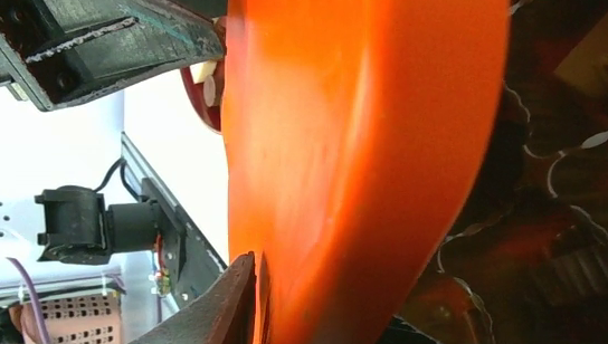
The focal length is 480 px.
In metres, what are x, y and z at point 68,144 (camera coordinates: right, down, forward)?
(-0.412, -0.047, 0.836)

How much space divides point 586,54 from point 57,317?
984 mm

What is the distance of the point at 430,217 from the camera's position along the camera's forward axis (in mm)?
54

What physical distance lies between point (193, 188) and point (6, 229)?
20.4cm

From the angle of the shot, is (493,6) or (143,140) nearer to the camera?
(493,6)

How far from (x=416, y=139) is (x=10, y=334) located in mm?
1039

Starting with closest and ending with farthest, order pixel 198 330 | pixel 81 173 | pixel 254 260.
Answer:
pixel 198 330 → pixel 254 260 → pixel 81 173

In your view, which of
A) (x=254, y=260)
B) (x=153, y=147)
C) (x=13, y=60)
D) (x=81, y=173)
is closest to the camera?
(x=254, y=260)

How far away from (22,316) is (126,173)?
1.092 feet

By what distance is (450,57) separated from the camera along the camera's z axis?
0.159 ft

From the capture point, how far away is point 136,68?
0.206m

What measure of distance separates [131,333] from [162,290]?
339 mm

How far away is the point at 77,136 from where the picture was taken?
84.0cm

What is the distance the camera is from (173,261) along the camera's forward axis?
56.7 centimetres

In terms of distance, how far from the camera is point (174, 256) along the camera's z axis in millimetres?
558

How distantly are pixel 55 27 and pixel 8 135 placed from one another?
0.705 metres

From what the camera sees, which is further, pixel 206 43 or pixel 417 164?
pixel 206 43

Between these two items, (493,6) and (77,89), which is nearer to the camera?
(493,6)

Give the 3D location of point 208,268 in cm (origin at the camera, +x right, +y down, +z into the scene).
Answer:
(-9.6, 9.7, 47.5)

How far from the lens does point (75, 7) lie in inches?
7.49

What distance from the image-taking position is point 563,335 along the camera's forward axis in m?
0.144

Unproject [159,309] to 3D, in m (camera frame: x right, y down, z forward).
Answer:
(-0.204, 0.195, 0.661)

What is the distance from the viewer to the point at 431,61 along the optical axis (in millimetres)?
48
